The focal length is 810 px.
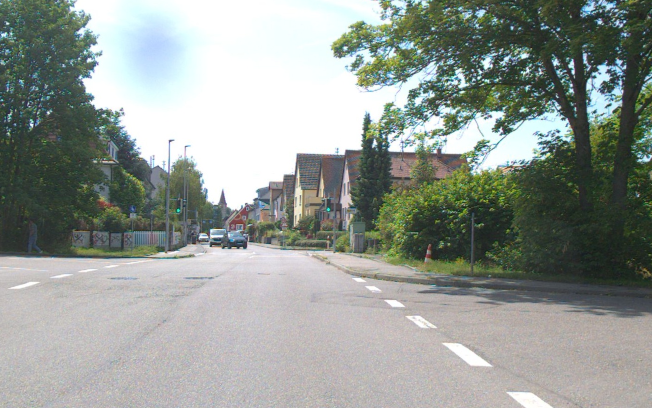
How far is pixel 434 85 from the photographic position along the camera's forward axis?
23492mm

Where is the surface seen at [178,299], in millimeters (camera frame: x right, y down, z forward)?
(-2851, 1752, 15498)

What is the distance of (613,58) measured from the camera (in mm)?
17762

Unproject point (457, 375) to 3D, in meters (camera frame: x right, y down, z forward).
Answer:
(1.34, 1.67, 8.27)

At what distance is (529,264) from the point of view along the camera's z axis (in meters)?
22.1

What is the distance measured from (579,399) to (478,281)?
42.8 ft

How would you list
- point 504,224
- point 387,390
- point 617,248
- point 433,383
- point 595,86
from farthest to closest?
point 504,224 > point 595,86 > point 617,248 > point 433,383 > point 387,390

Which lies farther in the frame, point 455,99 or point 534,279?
point 455,99

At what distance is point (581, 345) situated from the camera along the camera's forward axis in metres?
10.6

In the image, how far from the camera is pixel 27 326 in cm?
1156

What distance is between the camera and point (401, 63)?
23721mm

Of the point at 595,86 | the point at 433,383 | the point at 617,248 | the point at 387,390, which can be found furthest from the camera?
the point at 595,86

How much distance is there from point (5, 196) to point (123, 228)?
68.3 feet

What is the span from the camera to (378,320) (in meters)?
13.0

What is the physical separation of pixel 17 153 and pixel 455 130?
76.9 feet

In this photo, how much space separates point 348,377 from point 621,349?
158 inches

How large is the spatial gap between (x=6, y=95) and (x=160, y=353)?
3374cm

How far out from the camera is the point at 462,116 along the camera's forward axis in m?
24.8

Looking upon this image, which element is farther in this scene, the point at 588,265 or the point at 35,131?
the point at 35,131

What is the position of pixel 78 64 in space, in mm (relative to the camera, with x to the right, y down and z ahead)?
(-14213, -7651, 46154)

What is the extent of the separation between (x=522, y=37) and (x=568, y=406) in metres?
17.4

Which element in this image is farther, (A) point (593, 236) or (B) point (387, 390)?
(A) point (593, 236)

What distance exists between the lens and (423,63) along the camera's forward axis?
23.7 meters
